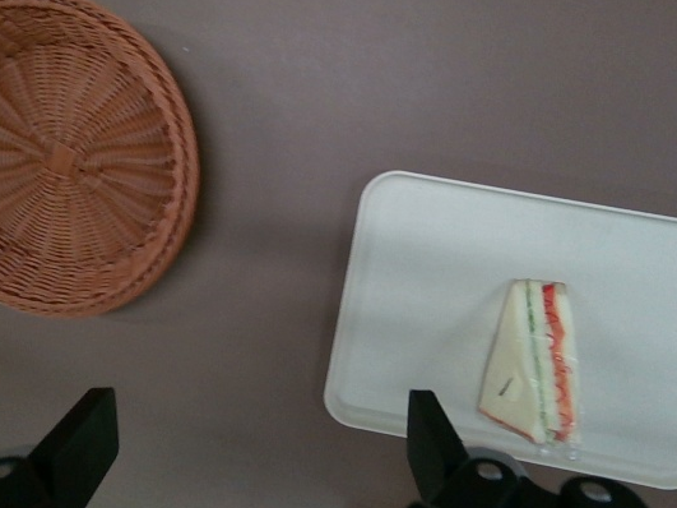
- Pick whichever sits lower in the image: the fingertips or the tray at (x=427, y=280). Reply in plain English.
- In the image, the fingertips appear lower than the tray at (x=427, y=280).
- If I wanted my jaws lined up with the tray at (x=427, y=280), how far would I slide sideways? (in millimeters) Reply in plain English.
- Lining my fingers up with the tray takes a sideways move of 135 millimeters right.
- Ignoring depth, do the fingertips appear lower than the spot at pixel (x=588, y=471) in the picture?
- No.
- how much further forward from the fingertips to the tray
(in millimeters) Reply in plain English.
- Along the gripper's pointing direction, the tray lies ahead of the fingertips by 314 millimeters.
